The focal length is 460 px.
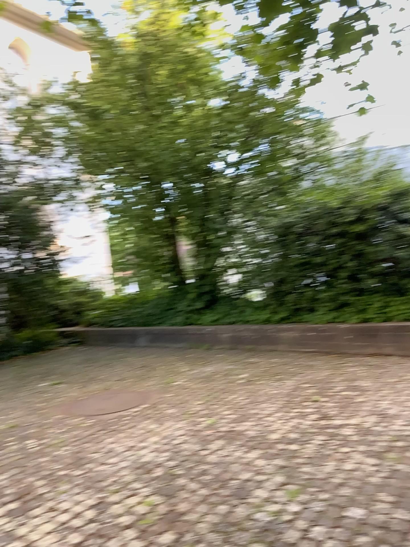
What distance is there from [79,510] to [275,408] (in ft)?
6.11

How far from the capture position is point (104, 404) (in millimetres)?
4395

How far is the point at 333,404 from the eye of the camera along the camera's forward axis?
3.80 metres

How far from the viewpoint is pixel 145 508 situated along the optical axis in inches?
96.3

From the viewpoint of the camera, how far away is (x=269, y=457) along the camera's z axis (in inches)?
115

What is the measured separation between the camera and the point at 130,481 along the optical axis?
9.09ft

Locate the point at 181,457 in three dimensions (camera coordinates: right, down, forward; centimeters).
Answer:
(-15, 126, 304)

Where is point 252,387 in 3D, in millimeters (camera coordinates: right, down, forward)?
(475, 1182, 4523)

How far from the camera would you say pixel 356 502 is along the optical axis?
232 cm

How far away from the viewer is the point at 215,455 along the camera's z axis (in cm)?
302

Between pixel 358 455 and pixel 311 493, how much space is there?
55cm

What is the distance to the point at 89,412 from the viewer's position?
4.16 meters

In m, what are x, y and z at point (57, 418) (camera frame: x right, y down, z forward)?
(-1.30, 1.35, 4.06)

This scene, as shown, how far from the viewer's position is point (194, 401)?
4211 millimetres
